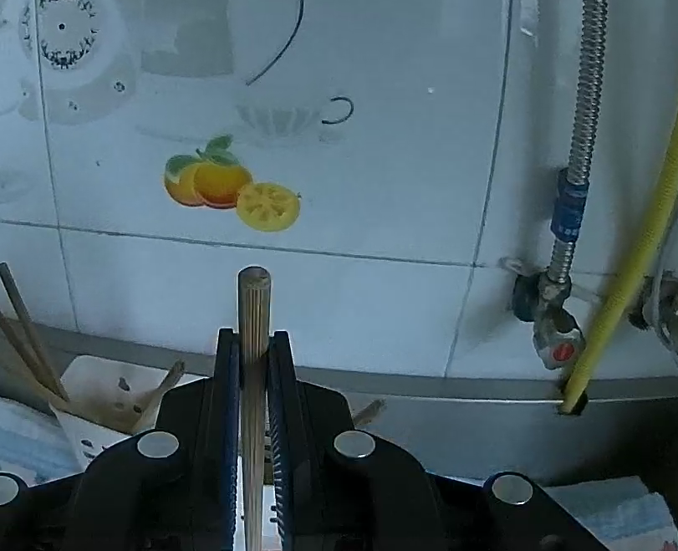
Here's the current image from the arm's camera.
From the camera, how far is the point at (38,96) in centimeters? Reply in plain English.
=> The camera is 32.0 centimetres from the point at (38,96).
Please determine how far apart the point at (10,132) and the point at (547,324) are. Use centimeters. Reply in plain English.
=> Around 42.6 centimetres, point to point.
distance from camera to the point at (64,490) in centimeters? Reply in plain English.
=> Approximately 7.0 centimetres.
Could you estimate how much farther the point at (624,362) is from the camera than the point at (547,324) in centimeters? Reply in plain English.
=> Approximately 8.7 centimetres.
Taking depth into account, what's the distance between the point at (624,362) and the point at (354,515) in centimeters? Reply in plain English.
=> Looks like 43.5 centimetres.
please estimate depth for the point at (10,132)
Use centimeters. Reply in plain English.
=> It's roughly 33.4 centimetres from the lens.
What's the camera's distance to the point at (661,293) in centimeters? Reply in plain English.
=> 36.4 centimetres.
